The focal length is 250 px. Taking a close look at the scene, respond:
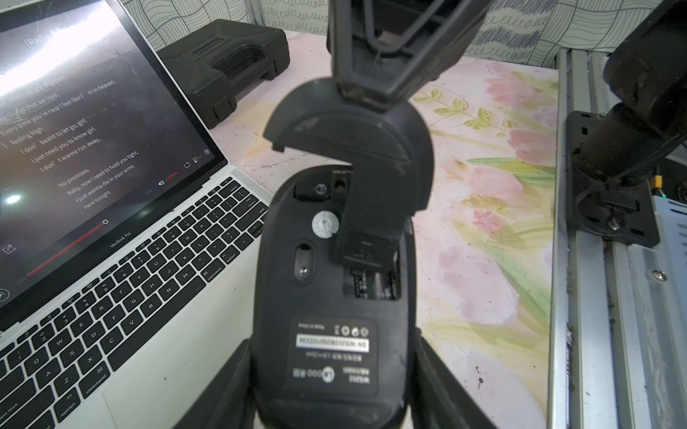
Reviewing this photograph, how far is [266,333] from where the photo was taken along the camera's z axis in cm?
8.1

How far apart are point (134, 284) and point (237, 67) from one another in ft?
1.188

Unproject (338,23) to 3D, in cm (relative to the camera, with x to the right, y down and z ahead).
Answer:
(-0.1, -4.8, 6.6)

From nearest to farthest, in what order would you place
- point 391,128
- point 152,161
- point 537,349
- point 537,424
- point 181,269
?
point 391,128
point 537,424
point 537,349
point 181,269
point 152,161

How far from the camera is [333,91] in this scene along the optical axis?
68 millimetres

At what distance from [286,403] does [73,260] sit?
12.73 inches

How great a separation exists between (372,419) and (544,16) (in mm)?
664

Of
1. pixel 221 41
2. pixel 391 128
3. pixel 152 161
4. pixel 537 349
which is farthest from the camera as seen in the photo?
pixel 221 41

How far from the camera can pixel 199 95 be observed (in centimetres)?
36.0

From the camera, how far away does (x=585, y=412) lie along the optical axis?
19.7 cm

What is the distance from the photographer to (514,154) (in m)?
0.347

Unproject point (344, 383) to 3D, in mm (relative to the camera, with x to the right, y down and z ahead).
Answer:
(0, 47, 77)

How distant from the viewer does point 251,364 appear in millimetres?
81

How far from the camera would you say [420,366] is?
0.078 m

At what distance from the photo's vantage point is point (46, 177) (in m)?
0.232

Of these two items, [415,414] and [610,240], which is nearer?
[415,414]

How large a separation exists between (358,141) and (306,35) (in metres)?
0.654

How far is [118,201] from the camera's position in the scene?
0.271 metres

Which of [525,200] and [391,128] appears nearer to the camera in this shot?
[391,128]

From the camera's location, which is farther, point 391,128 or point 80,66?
point 80,66

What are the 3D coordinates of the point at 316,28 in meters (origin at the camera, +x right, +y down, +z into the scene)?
(-0.075, -0.469, 0.670)

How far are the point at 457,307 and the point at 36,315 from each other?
405 millimetres

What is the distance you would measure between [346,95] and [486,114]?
1.347 feet
